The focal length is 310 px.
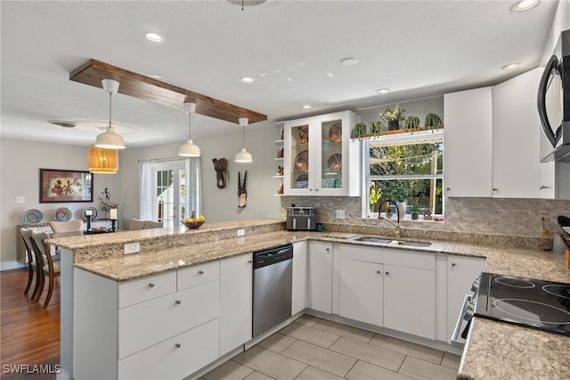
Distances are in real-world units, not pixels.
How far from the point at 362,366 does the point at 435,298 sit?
87 centimetres

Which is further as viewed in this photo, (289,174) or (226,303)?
(289,174)

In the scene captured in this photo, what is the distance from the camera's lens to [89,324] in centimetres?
201

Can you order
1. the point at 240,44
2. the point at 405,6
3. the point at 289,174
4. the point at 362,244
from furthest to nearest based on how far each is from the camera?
the point at 289,174 → the point at 362,244 → the point at 240,44 → the point at 405,6

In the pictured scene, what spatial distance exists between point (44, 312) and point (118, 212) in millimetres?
3906

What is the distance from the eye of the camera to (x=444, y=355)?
2.67m

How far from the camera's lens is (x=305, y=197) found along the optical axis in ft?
14.1

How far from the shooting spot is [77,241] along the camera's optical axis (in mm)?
2316

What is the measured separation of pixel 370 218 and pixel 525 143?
1.68 meters

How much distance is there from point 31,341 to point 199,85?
2.86m

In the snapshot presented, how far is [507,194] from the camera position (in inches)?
103

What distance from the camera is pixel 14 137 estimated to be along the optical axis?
5.64 metres

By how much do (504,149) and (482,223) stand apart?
80cm

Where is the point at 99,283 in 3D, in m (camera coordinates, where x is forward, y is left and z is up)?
(1.95, 1.16, -0.58)

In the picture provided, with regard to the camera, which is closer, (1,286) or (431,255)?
(431,255)

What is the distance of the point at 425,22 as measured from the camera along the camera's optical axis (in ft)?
6.01

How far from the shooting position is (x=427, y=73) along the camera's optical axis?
2594 mm

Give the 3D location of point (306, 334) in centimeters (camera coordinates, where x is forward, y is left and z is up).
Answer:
(303, -21, -141)

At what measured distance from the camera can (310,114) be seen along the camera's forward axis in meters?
3.93

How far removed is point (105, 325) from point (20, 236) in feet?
17.7

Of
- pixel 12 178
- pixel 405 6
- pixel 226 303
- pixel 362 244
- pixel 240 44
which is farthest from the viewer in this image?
pixel 12 178

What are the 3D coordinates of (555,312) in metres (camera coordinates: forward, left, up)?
(1.18, -1.03, -0.47)

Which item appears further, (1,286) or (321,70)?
(1,286)
